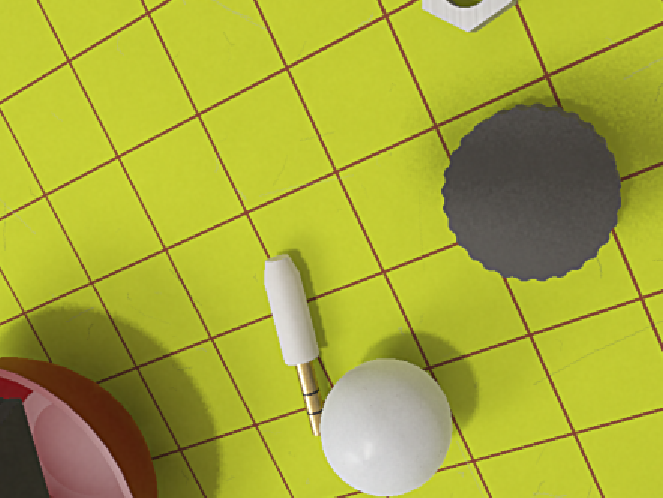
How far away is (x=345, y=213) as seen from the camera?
236mm

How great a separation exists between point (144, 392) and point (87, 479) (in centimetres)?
5.1

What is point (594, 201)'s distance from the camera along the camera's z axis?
0.627ft

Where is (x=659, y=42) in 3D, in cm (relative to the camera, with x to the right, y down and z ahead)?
(9.3, -5.9, 18.6)

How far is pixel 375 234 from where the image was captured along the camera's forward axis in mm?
235

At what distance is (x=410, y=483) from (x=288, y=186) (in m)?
0.10

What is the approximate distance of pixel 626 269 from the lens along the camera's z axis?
208 millimetres

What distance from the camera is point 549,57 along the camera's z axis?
0.651 feet

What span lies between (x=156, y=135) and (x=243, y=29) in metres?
0.05

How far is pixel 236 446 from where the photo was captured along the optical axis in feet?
0.92

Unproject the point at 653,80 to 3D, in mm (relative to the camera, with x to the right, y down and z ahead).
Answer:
(93, -49, 190)

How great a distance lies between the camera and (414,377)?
8.65 inches

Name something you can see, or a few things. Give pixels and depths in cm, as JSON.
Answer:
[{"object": "plug", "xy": [294, 330], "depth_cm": 24.3}, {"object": "cap", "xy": [531, 192], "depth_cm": 19.7}, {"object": "ball", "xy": [386, 428], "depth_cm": 20.8}, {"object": "bowl", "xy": [74, 477], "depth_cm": 31.0}]

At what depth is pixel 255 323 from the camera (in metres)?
0.26
